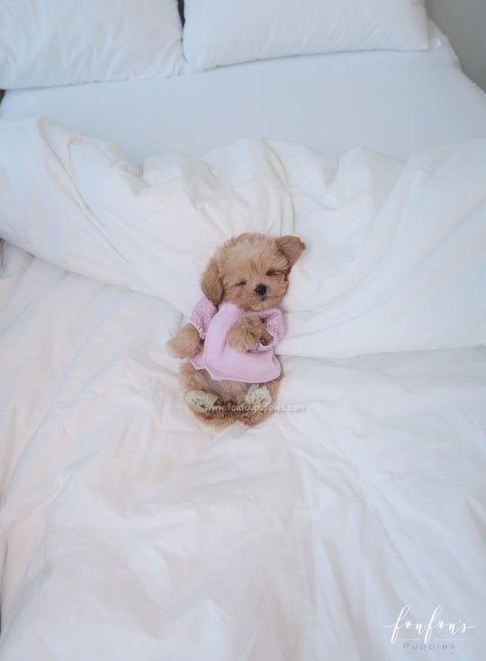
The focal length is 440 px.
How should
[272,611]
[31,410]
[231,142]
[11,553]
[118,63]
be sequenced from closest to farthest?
[272,611] < [11,553] < [31,410] < [231,142] < [118,63]

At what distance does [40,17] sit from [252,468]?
1.59 m

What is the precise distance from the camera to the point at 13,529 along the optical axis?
28.0 inches

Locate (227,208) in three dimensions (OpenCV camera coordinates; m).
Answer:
(-0.03, -0.26, 0.93)

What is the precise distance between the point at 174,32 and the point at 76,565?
5.59 ft

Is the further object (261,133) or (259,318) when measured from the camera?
(261,133)

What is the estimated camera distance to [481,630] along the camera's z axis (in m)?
0.55

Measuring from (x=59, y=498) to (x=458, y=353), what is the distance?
2.49 feet

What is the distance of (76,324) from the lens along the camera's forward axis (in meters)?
0.96

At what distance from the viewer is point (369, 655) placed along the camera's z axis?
56 cm

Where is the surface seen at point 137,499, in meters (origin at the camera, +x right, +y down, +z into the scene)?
(-0.17, 0.27, 0.71)

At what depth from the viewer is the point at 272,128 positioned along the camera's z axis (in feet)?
4.38

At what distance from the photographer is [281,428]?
791 millimetres

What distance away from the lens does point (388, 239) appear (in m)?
0.85

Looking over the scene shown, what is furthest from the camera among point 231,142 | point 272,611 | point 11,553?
point 231,142

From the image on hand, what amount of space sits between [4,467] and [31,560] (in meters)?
0.18

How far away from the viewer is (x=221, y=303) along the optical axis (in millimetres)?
846

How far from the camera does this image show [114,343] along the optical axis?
92cm

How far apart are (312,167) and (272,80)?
73 centimetres

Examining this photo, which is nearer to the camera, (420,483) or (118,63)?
(420,483)

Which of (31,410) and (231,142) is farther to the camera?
(231,142)

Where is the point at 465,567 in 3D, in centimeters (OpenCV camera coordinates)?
(30, 32, 59)

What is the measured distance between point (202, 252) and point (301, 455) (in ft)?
1.49
